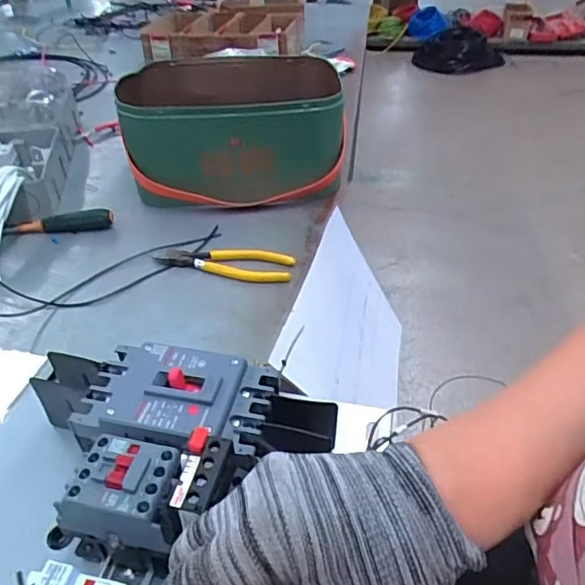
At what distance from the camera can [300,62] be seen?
2.526 feet

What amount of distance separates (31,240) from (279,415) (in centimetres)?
44.6

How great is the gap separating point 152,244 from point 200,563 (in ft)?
1.59

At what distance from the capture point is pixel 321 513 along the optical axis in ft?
0.65

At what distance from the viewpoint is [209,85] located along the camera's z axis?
80.1 cm

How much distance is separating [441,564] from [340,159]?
59.9 centimetres

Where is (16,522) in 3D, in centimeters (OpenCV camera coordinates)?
(-18.6, 15.5, 34.8)

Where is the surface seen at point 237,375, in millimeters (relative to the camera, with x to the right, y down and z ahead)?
(-40, 60, 372)

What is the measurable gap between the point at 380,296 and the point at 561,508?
0.50 metres

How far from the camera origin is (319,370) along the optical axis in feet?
1.56

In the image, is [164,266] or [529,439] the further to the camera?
[164,266]

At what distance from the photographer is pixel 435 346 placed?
1355 millimetres

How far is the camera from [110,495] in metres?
0.29

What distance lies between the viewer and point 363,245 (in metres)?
1.62

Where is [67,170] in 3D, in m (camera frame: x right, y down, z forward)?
(-0.336, -0.182, 0.772)

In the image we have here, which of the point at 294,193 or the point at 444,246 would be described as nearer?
the point at 294,193

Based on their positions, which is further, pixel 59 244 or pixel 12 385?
pixel 59 244

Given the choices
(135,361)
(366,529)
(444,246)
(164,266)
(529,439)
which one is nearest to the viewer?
(366,529)

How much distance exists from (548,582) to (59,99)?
35.37 inches

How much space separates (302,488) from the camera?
205mm

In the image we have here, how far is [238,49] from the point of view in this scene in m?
1.04

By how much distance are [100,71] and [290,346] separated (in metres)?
0.95

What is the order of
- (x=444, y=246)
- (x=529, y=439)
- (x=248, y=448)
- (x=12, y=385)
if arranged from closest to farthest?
(x=529, y=439) < (x=248, y=448) < (x=12, y=385) < (x=444, y=246)
